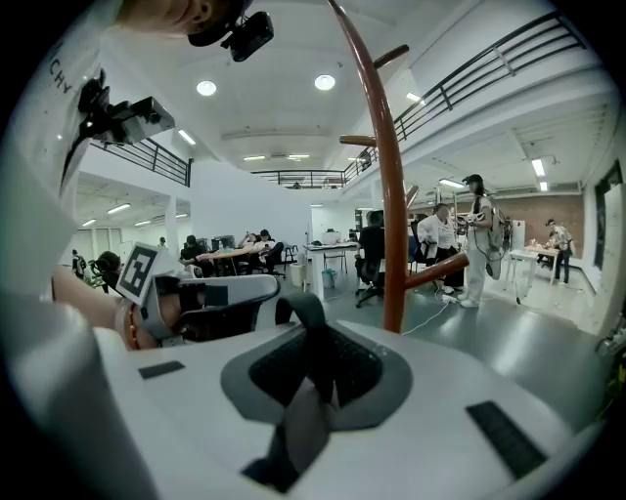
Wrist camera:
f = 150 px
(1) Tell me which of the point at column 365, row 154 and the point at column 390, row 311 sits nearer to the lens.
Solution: Of the point at column 365, row 154 and the point at column 390, row 311, the shallower in depth is the point at column 390, row 311.
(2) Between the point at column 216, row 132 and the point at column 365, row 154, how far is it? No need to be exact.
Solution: The segment joining the point at column 365, row 154 and the point at column 216, row 132 has a length of 5.9 m.
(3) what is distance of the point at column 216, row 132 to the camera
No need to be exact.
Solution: The distance between the lens and the point at column 216, row 132 is 4.3 m.
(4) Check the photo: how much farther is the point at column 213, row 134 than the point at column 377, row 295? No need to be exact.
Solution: Depth-wise, the point at column 213, row 134 exceeds the point at column 377, row 295 by 2.3 m.
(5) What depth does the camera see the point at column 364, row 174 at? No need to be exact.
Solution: The camera sees the point at column 364, row 174 at a depth of 4.2 m.
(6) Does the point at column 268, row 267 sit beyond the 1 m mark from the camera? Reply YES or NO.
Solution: YES
